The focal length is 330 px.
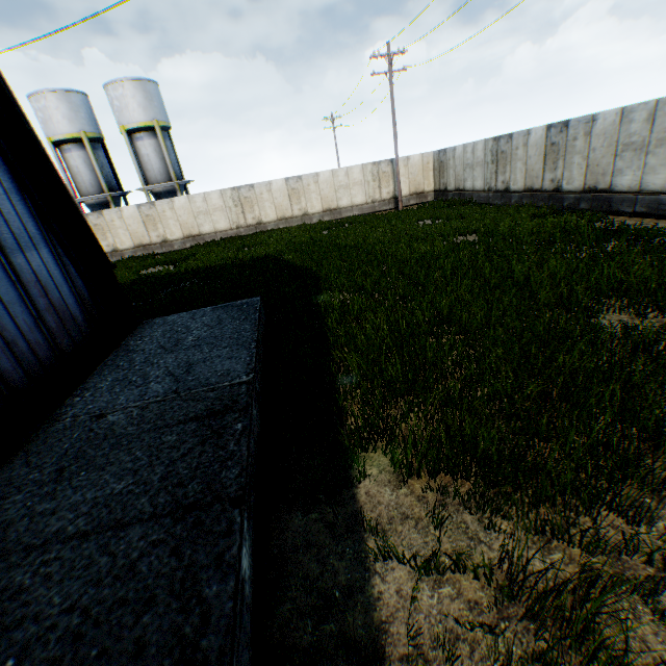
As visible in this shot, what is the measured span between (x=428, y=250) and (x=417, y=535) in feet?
31.9

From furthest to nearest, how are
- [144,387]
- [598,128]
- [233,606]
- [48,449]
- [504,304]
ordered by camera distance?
[598,128] → [504,304] → [144,387] → [48,449] → [233,606]

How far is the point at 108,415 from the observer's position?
4750 millimetres

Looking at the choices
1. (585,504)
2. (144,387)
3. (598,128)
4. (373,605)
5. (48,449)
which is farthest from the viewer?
(598,128)

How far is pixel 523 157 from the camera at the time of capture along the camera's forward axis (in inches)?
680

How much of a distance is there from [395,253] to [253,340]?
8023mm

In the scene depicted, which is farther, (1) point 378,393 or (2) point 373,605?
(1) point 378,393

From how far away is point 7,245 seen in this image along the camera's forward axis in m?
5.38

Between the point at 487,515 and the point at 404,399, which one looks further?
the point at 404,399

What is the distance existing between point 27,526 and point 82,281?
5.43m

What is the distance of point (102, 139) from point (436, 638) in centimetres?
3846

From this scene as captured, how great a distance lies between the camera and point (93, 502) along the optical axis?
334cm

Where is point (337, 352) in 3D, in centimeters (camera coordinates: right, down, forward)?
(8, 34, 588)

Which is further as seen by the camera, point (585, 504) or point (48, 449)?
point (48, 449)

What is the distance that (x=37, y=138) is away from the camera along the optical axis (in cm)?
611

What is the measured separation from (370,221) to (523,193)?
340 inches

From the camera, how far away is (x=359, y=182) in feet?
86.5

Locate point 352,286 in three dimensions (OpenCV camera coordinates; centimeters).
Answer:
(57, -136, 980)

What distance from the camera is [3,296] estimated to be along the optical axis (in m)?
5.09

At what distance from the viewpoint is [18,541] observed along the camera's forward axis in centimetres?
305

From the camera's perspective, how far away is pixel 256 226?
86.2 feet

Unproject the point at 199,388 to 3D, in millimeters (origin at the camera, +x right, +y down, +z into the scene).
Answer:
(-2017, 840, 5023)

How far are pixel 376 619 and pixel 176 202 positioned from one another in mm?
27817
